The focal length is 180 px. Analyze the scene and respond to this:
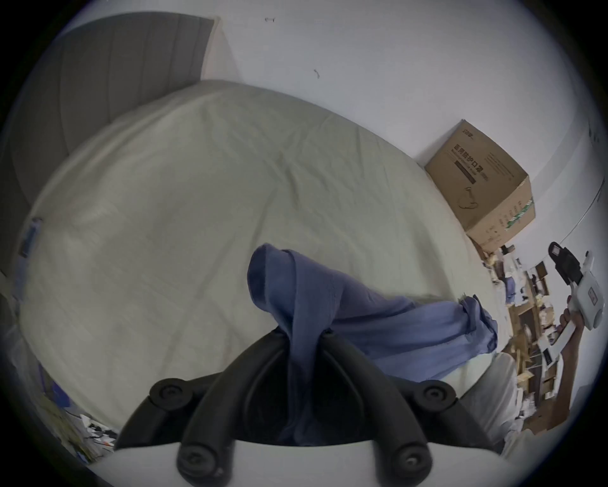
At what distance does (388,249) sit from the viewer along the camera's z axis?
1.014 ft

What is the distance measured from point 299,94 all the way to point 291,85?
6.6 cm

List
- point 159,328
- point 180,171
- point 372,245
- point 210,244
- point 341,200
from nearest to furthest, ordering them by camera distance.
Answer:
point 159,328 → point 210,244 → point 180,171 → point 372,245 → point 341,200

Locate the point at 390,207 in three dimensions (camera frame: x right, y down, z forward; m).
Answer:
(0.211, -0.091, 0.402)

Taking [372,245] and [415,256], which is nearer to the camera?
[372,245]

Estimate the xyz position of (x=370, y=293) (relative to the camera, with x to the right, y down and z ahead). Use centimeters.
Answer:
(8.7, 6.4, 22.0)

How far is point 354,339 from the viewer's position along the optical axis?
7.43 inches

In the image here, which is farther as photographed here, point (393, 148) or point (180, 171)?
point (393, 148)

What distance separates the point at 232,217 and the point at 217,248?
0.050 meters

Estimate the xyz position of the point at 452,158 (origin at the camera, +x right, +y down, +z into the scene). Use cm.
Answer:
(93.2, -54.1, 79.9)

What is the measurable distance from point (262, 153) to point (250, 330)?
1.011ft

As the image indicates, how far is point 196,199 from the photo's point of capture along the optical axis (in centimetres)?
21.1

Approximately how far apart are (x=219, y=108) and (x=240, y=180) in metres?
0.341

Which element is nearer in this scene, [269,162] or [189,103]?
[269,162]

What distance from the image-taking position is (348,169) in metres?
0.417

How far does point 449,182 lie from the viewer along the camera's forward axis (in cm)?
82.3

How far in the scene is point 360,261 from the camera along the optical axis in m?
0.264

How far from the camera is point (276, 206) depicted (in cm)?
25.6

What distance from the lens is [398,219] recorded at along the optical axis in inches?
15.15

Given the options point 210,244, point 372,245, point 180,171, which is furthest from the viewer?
point 372,245

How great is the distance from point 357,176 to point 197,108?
47.9 cm

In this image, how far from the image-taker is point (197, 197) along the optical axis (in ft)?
0.699

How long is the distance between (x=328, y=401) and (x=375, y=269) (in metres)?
0.225
